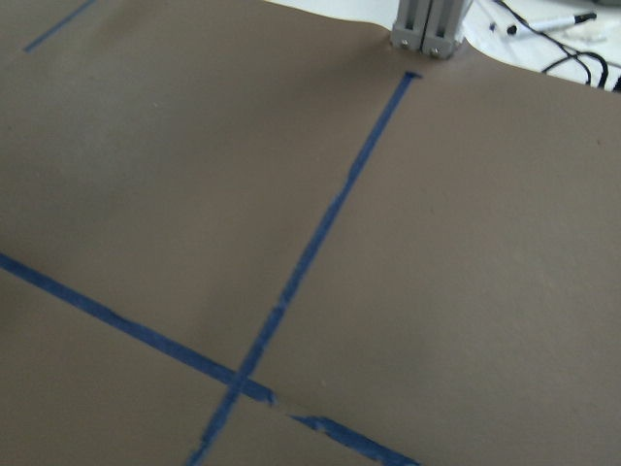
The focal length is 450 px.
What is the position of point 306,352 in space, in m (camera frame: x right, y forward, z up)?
(-0.004, 0.307, -0.083)

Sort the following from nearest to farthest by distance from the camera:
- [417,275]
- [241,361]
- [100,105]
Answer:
[241,361], [417,275], [100,105]

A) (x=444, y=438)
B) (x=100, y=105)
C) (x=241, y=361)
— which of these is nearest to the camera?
(x=444, y=438)

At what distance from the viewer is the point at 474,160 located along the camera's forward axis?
0.396m

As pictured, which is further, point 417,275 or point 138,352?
point 417,275

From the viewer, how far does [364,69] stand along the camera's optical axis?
1.523 feet

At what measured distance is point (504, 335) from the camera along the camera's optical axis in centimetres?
31.0

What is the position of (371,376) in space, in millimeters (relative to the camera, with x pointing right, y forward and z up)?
(39, 297, -96)

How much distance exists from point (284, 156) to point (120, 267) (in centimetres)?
16.5

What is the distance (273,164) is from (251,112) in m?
0.070

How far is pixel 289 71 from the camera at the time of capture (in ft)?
1.528

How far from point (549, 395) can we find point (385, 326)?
0.367 ft

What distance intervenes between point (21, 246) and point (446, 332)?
333mm

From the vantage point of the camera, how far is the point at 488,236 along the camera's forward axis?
35.4 centimetres

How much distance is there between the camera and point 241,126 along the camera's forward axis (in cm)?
42.3

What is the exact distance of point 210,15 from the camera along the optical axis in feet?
1.716

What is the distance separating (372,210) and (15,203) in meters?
0.302

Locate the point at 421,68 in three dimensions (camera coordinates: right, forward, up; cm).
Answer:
(11.2, 45.9, 16.7)

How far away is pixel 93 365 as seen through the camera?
30.4cm

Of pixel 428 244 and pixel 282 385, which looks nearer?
pixel 282 385

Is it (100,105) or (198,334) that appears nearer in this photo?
(198,334)

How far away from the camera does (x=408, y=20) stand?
44.4 centimetres

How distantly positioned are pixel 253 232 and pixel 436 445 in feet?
0.650
